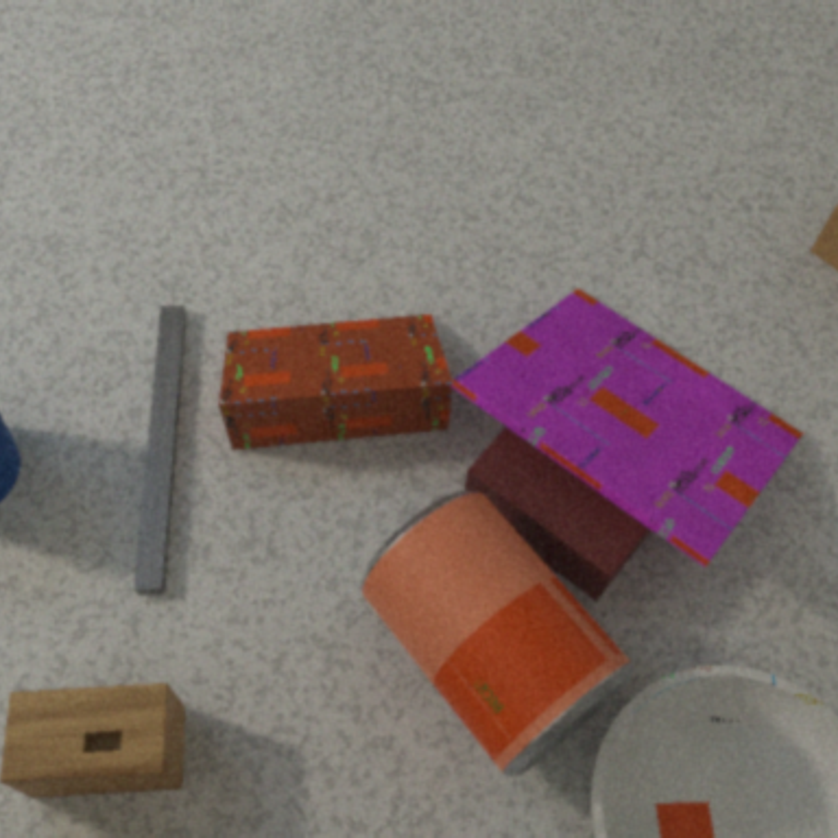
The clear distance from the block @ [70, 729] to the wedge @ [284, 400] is 13.6 cm.
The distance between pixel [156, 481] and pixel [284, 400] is 8.4 cm.
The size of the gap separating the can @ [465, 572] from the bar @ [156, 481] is 10.3 cm.
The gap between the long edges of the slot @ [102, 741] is 0.9 cm.
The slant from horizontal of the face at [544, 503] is 0 degrees.
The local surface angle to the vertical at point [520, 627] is 90 degrees.
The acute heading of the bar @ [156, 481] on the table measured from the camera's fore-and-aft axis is 4 degrees.
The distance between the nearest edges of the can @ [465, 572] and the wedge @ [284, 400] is 5.8 cm.
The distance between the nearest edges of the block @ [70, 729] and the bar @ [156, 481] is 5.6 cm.
